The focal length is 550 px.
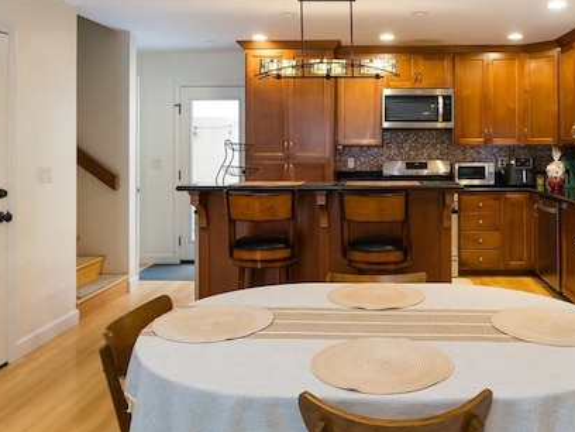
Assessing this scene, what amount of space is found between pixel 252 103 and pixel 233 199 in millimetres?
2364

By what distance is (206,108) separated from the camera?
620 centimetres

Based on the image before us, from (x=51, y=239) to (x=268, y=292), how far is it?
2450 millimetres

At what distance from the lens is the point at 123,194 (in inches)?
198

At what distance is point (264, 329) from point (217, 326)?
0.46 feet

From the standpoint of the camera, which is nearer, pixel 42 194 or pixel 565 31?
pixel 42 194

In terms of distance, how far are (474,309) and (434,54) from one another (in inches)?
165

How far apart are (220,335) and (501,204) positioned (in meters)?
4.46

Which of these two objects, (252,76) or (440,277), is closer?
(440,277)

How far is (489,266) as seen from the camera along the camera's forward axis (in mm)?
5435

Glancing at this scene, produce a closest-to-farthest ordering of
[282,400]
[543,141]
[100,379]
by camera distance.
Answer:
[282,400], [100,379], [543,141]

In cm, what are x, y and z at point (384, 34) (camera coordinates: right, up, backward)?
(89, 166, -494)

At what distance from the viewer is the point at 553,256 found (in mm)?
4709

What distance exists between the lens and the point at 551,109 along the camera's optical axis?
518 cm

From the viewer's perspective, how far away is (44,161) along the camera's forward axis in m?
3.88

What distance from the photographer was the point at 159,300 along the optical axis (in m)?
1.97

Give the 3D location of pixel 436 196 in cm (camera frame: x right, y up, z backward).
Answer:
(96, 12, -346)

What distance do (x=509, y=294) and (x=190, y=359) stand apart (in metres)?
1.19

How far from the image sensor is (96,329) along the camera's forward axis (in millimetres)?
4190

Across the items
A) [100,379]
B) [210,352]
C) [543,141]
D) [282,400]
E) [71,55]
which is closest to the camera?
[282,400]

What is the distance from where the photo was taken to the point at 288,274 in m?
3.56

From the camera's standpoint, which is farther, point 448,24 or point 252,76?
point 252,76

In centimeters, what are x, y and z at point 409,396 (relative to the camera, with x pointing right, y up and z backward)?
(27, -39, -119)
